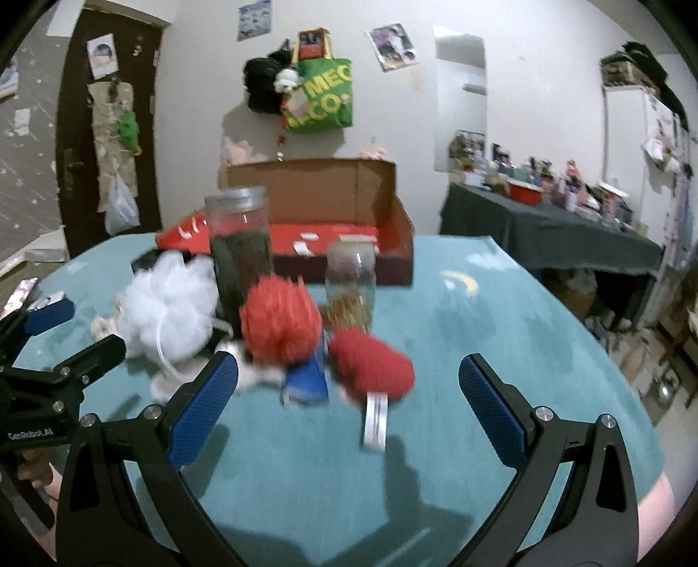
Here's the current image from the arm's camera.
deeper of point x=360, y=99 and point x=542, y=381: point x=360, y=99
point x=156, y=279 camera distance (m): 0.164
farthest of point x=300, y=376 and point x=223, y=381: point x=300, y=376
which farther point x=172, y=97 or point x=295, y=356: point x=172, y=97
